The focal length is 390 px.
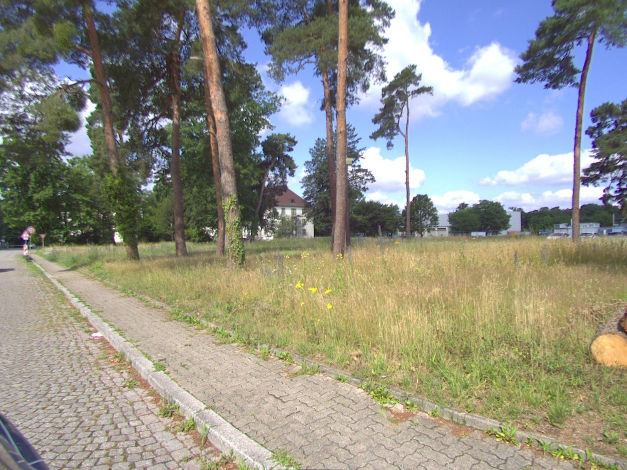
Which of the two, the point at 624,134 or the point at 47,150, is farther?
the point at 624,134

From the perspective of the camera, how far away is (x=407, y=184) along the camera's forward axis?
49417 millimetres

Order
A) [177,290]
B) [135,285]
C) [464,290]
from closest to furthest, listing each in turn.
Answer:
[464,290] < [177,290] < [135,285]

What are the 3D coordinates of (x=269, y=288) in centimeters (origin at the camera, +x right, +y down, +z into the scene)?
(-82, 97, 735)

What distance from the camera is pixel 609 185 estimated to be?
3520 centimetres

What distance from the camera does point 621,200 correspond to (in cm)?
3672

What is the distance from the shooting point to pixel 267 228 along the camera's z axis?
65066mm

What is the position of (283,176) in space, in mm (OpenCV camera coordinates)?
(-5045, -9630, 66439)

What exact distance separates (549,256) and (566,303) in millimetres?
5473

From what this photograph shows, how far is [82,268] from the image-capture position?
66.7 ft

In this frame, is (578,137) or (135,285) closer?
(135,285)

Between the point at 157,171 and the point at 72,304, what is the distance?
20987mm

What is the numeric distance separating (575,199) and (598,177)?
40.0 ft

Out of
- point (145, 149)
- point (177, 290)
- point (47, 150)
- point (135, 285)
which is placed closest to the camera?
point (177, 290)

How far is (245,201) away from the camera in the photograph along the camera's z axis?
59.9m

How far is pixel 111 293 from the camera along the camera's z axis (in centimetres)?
1083

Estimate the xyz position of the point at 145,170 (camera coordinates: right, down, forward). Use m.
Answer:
(-11.27, -4.20, 26.30)

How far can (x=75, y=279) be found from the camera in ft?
51.1

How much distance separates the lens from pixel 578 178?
88.9 ft

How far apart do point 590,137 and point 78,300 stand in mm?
42275

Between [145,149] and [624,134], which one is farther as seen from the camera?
[624,134]

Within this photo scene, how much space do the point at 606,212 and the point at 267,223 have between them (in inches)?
1792

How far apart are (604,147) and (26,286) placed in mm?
40254
